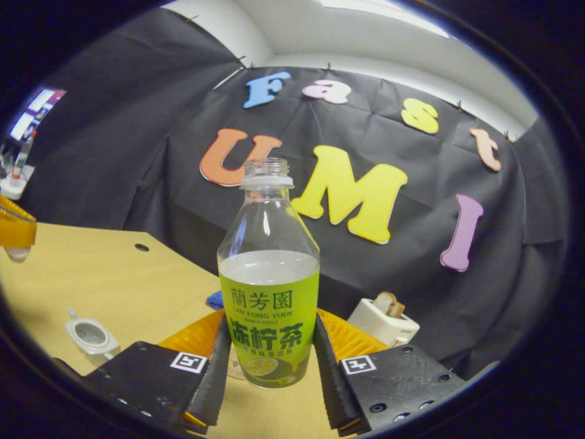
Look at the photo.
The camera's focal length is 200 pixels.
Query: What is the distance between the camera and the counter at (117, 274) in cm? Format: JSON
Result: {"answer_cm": 32}
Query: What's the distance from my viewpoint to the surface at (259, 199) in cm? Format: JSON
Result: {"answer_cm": 11}
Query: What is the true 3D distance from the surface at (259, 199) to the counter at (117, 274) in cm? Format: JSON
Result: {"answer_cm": 49}
